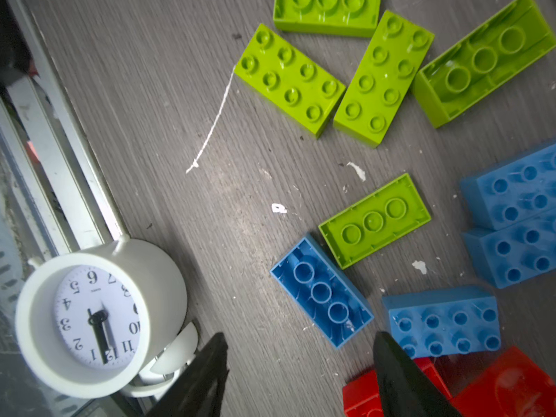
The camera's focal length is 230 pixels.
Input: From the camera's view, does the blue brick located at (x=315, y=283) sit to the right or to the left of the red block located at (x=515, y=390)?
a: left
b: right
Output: a: left
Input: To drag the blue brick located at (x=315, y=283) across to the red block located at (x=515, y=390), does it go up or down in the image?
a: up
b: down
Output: b: down
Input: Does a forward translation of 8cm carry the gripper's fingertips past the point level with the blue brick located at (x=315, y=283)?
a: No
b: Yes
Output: b: Yes
